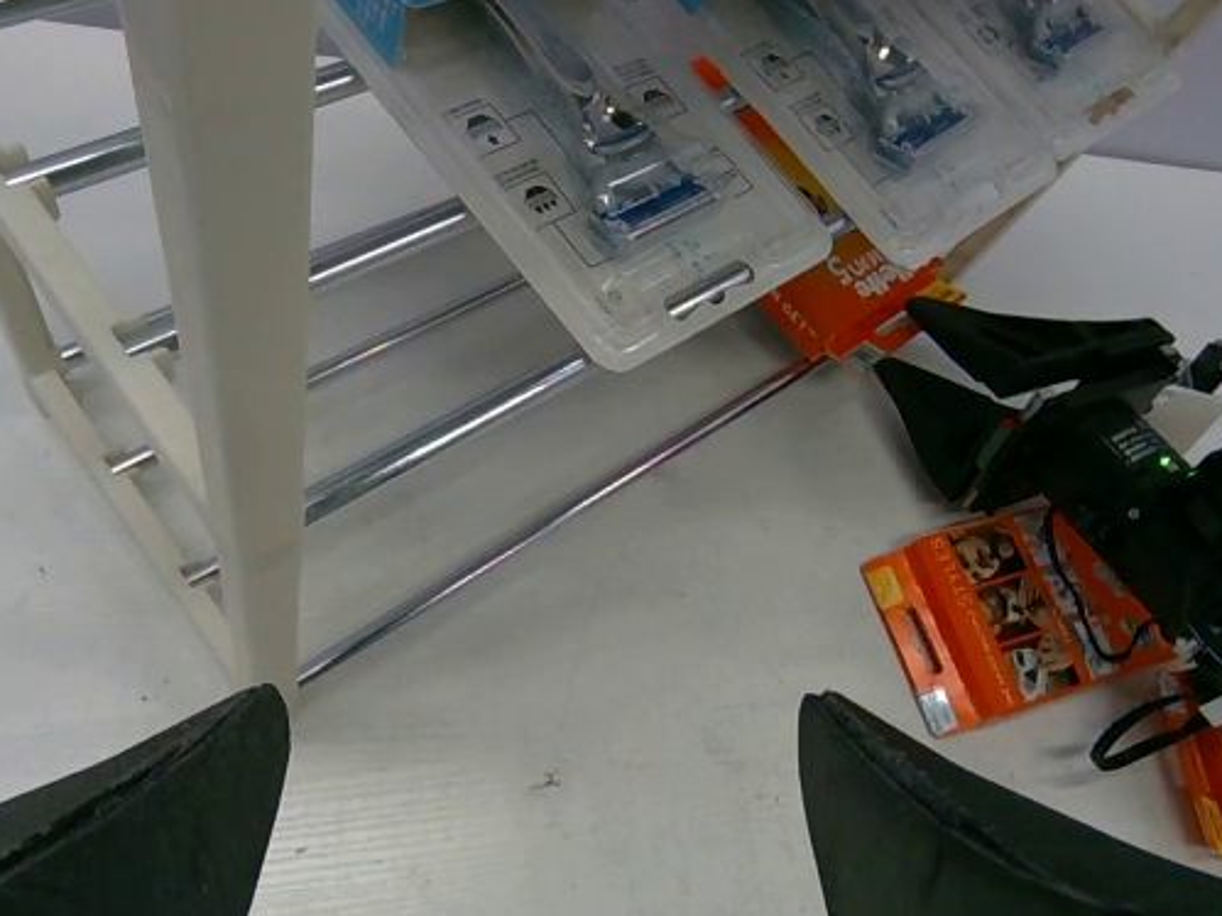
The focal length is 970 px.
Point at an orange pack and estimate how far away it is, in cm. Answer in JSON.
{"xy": [983, 615], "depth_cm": 48.4}
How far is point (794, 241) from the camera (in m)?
0.305
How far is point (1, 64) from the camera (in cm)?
46.9
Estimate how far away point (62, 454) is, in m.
0.413
